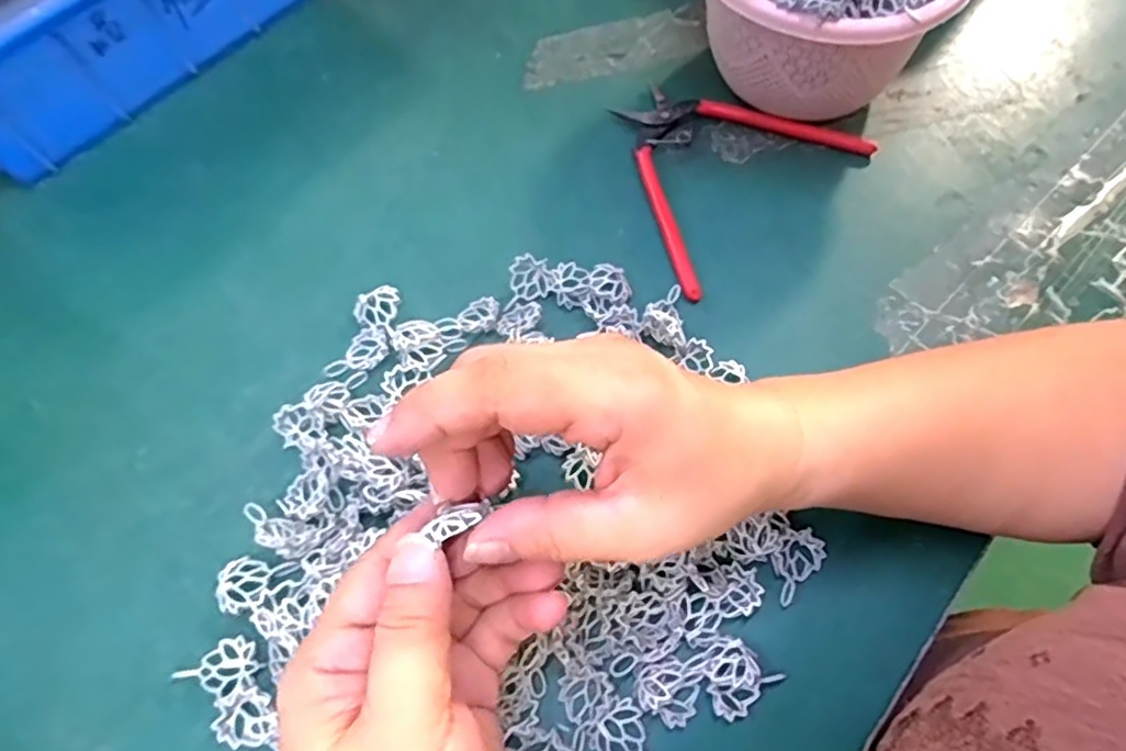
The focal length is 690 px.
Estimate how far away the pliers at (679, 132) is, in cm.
40.1
